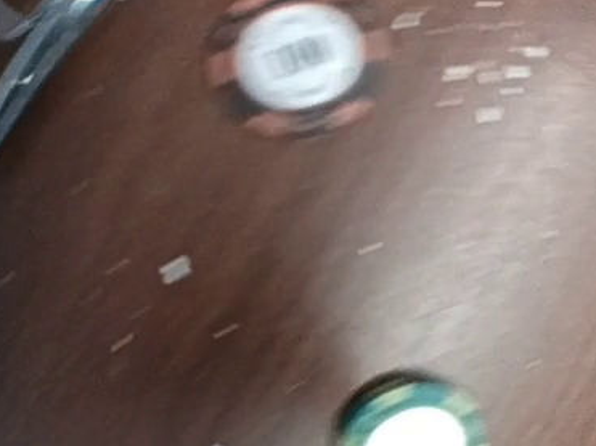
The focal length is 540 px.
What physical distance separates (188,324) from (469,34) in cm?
10.4

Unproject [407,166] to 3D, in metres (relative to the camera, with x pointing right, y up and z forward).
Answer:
(0.027, 0.014, 0.132)

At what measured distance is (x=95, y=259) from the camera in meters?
0.129

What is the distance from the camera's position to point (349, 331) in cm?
13.3

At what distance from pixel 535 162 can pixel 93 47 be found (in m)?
0.117

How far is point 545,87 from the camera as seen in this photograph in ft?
0.436

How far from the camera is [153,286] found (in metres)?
0.130

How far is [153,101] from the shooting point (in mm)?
128

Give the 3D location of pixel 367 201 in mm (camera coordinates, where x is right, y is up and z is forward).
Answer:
(17, 5, 132)

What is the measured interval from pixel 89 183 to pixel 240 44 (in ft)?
0.165

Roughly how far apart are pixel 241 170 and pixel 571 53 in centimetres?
9.5

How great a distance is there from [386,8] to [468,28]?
0.022 metres

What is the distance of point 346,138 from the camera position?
131 mm

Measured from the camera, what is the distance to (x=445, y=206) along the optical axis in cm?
13.3

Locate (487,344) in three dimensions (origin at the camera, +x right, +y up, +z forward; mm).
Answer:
(51, -32, 135)

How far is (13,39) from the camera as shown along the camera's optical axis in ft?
0.407

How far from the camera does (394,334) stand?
0.134 meters

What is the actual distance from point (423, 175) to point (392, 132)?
0.013 meters
